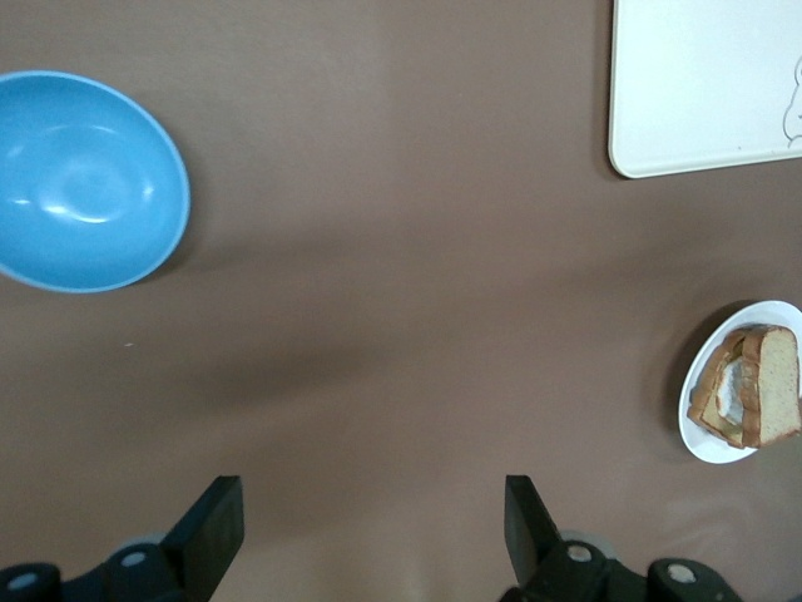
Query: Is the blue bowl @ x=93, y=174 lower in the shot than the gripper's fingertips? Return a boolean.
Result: False
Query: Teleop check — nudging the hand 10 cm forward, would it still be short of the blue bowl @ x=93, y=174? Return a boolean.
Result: True
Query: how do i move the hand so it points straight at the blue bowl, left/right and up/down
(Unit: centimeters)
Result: Left 20.8 cm, up 13.9 cm
